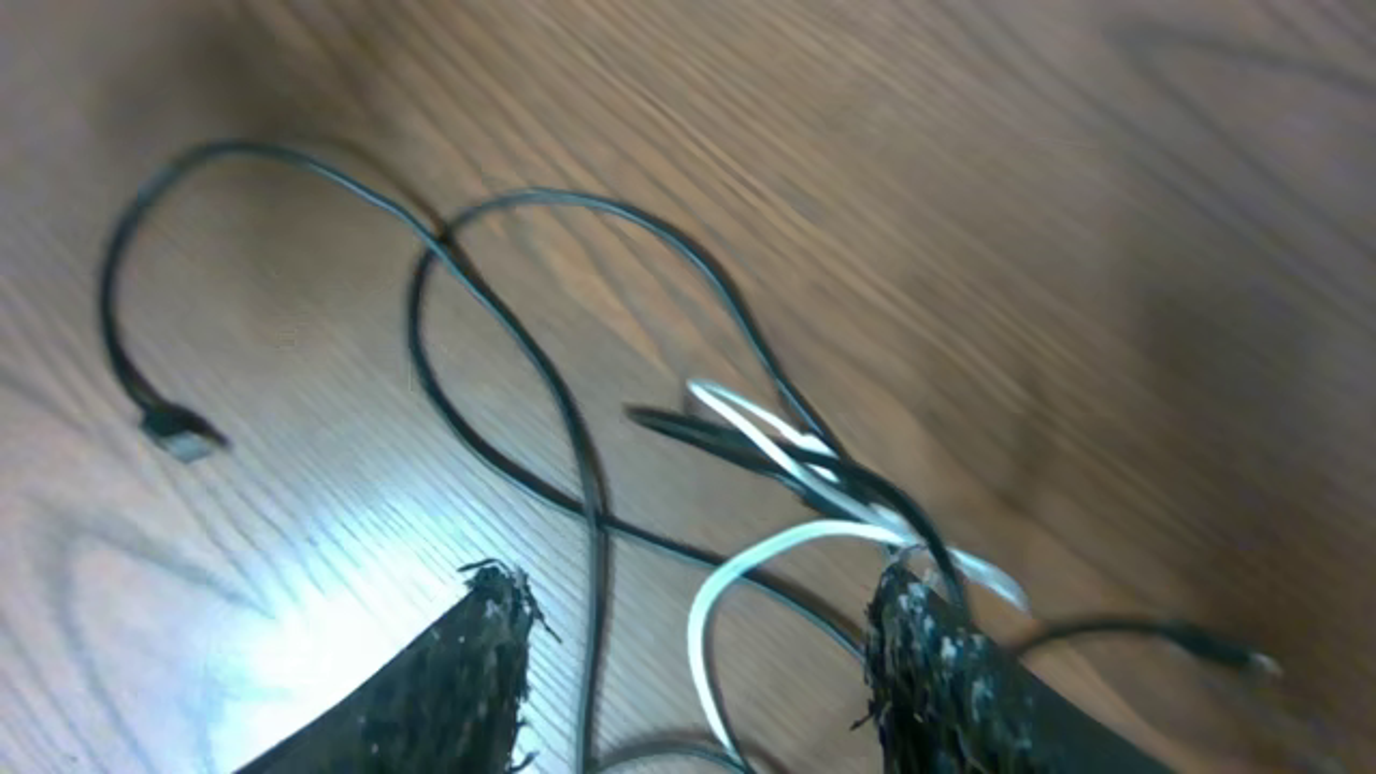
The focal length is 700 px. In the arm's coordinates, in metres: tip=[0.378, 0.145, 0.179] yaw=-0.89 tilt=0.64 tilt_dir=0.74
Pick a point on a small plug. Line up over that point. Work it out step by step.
Small plug: at (175, 426)
Going straight down, the gripper lands at: (704, 569)
Offset right in the image ≈ -0.230 m
Offset up in the image ≈ 0.056 m
Image right, in the arm's axes = (cos(yaw), sin(yaw)) = (cos(-0.89), sin(-0.89)) = (0.629, -0.777)
Image up, in the arm's axes = (-sin(yaw), cos(yaw)) = (0.777, 0.629)
Move = offset right × image right + offset up × image up = -0.230 × (0.629, -0.777) + 0.056 × (0.777, 0.629) = (-0.101, 0.214) m
New position = tip + move = (0.378, 0.145) + (-0.101, 0.214) = (0.277, 0.359) m
Length of the move = √((-0.101)² + 0.214²) = 0.237 m
Lined up before moving (within 0.02 m)? 0.237 ≥ 0.02, so no
